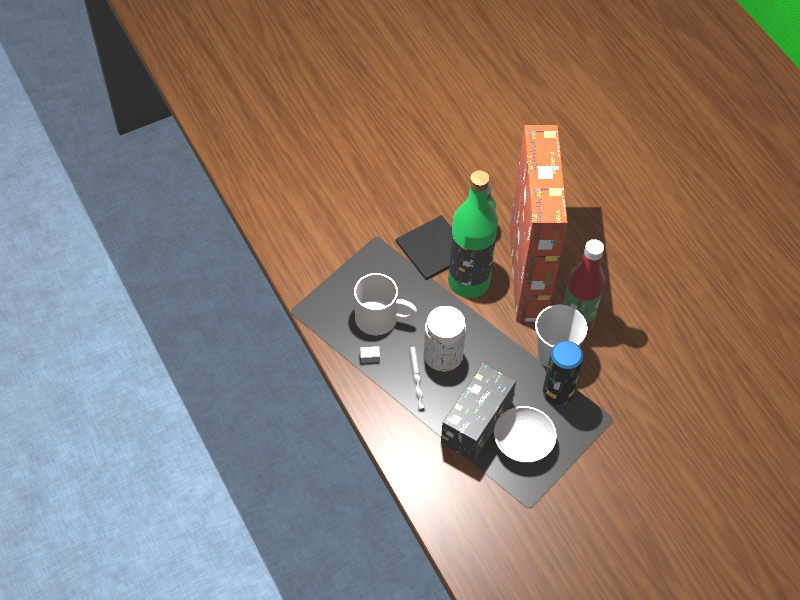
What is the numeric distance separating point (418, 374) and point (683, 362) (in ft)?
1.520

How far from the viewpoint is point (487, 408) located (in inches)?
85.95

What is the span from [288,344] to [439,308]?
89.8cm

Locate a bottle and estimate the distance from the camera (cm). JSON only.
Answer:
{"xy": [473, 241], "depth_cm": 224.2}

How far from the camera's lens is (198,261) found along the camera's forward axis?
3193mm

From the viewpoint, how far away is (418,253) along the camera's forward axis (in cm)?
242.7

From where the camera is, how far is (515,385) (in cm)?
222.3

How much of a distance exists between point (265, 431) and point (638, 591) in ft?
3.602

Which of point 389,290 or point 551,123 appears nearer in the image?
point 389,290

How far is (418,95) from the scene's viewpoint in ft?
8.675

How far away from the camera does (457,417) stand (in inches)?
85.57

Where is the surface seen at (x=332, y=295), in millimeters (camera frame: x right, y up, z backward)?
(-121, 8, -2387)

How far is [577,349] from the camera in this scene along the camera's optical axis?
2179 millimetres

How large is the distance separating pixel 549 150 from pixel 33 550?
1.408 metres

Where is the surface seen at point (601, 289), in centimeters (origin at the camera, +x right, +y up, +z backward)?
(33.9, 1.8, -224.6)

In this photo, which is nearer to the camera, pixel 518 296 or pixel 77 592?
pixel 518 296

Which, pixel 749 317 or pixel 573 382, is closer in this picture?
pixel 573 382

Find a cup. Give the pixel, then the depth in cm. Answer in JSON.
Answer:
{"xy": [558, 329], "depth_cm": 231.9}

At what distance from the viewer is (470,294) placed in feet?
7.811
